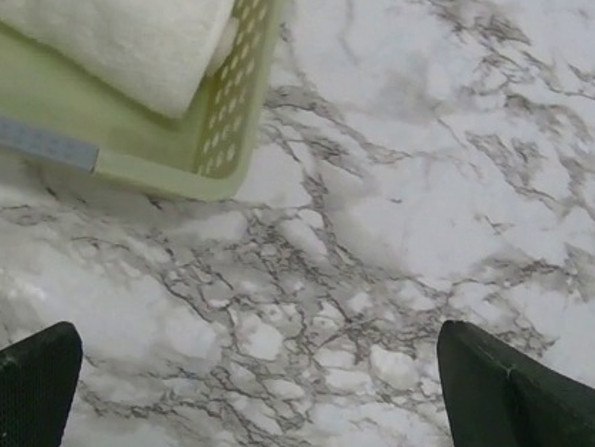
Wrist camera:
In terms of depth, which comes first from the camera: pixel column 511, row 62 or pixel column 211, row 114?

pixel column 211, row 114

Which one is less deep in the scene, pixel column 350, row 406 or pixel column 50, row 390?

pixel column 50, row 390

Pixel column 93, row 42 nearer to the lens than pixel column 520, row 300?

Yes

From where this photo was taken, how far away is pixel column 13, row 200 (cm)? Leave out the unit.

31.9

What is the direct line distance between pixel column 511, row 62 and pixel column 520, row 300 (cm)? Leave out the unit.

17.7

